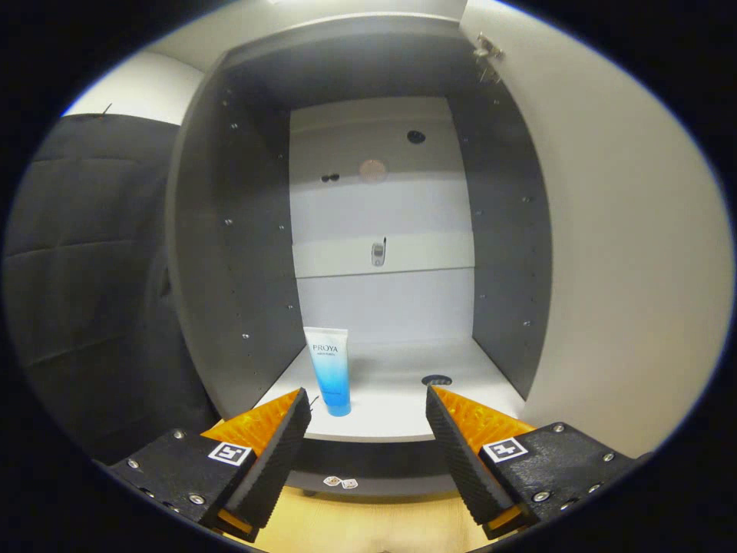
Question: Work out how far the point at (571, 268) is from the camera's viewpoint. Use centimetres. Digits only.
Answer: 15.5

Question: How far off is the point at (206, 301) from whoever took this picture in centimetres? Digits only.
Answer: 22.1

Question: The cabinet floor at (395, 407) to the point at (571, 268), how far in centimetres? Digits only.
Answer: 25.7

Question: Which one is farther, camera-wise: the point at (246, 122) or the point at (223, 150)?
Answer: point at (246, 122)

